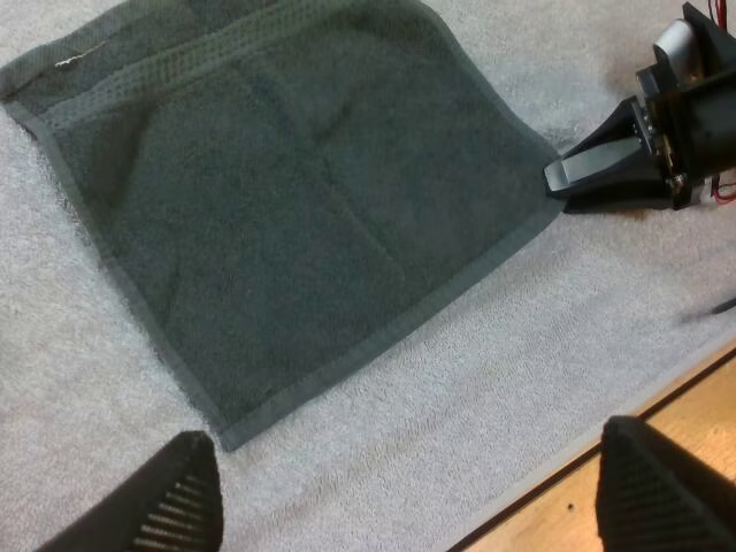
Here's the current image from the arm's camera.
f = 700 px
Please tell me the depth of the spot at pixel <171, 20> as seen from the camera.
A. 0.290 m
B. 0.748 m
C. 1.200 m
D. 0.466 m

D. 0.466 m

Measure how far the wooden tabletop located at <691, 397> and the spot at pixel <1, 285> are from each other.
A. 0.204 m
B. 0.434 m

B. 0.434 m

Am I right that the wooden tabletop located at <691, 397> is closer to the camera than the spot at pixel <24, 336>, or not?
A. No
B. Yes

A. No

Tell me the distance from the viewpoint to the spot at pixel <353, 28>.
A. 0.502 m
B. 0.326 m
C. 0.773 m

A. 0.502 m

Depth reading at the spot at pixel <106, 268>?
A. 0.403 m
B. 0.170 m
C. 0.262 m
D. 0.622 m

A. 0.403 m

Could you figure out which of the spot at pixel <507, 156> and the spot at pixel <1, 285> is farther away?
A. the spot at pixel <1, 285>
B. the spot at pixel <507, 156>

B. the spot at pixel <507, 156>

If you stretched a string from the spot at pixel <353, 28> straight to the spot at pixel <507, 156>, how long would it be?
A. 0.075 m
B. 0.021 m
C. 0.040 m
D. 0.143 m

D. 0.143 m

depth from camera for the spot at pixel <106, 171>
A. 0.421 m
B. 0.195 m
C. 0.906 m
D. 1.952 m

A. 0.421 m

